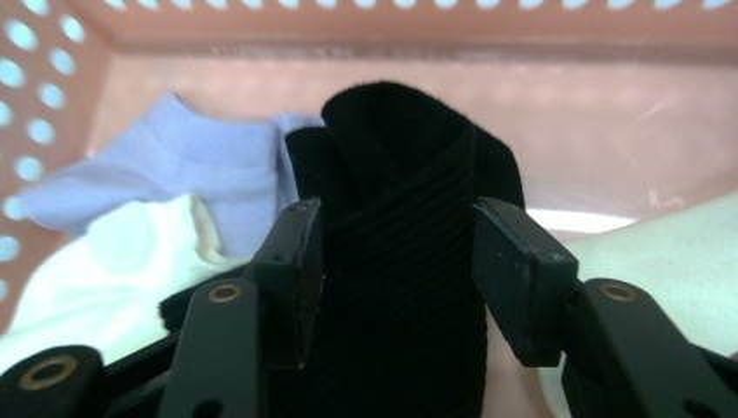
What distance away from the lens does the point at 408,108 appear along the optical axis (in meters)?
0.107

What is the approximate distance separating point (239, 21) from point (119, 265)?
0.348 feet

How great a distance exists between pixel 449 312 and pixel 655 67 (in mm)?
128

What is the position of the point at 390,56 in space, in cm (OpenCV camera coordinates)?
(0.9, -6.3, 15.6)

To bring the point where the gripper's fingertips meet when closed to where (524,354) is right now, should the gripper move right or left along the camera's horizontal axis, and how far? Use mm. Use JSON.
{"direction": "right", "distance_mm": 21}

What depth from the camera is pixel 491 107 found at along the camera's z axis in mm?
147

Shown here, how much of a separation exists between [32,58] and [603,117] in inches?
8.43

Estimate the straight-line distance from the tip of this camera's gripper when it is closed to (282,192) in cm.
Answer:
4.9

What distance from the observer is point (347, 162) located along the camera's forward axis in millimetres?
105

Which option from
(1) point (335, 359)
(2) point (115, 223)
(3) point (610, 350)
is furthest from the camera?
(2) point (115, 223)

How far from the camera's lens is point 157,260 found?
128 mm

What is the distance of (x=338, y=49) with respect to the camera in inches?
6.27

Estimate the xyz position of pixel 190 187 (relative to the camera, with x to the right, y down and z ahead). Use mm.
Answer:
(-65, -8, 139)

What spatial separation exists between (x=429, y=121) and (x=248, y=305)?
0.067m

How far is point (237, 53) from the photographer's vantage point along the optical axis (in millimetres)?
165

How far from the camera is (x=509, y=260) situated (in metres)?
0.078

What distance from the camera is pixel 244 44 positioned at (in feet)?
0.542

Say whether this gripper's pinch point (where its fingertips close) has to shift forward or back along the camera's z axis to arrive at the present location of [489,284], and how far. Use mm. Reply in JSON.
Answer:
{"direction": "back", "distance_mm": 27}

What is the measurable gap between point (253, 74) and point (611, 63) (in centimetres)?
14.5

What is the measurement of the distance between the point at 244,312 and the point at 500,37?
0.142 m

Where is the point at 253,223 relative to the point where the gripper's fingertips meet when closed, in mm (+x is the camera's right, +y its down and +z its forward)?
(-49, -1, 21)

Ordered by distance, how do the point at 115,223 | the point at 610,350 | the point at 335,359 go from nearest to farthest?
the point at 610,350 < the point at 335,359 < the point at 115,223

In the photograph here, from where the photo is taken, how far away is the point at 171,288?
0.114 metres

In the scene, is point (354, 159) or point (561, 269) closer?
point (561, 269)

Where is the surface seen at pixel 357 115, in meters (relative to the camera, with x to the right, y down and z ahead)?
(-0.003, -0.027, 0.108)

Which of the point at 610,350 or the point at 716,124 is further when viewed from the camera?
the point at 716,124

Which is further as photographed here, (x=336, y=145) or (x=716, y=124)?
(x=716, y=124)
